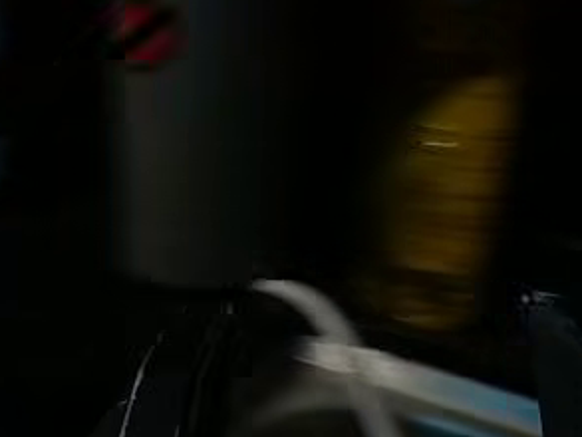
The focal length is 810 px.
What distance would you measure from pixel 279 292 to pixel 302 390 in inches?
2.58

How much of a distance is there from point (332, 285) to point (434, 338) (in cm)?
7.8

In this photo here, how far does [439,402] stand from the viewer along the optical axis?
45.0 centimetres

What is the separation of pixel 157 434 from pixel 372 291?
430 mm

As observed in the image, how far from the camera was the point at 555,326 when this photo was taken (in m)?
0.099

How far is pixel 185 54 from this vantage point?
1.468 ft

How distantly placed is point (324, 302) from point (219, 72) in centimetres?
14.9

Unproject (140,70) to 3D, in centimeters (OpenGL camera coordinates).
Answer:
(-8.6, 8.5, -45.9)

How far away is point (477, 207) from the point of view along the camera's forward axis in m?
0.459

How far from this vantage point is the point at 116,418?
81mm

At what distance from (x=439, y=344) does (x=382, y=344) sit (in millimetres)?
34

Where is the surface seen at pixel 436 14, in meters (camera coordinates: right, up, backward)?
(0.080, 0.113, -0.439)

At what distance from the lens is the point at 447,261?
47.4 centimetres

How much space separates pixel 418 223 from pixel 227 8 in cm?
16.7

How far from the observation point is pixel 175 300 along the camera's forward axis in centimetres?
48.7

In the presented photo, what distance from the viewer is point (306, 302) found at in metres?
0.483

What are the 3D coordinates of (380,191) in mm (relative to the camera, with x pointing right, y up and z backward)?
(55, 18, -493)

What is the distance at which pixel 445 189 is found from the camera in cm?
46.8
